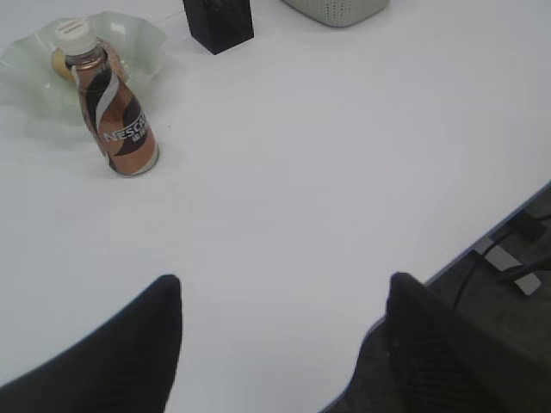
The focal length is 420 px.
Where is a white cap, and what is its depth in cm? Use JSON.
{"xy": [75, 36], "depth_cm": 36.1}
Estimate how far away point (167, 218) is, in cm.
43.8
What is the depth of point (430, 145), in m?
0.48
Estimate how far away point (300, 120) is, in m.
0.52
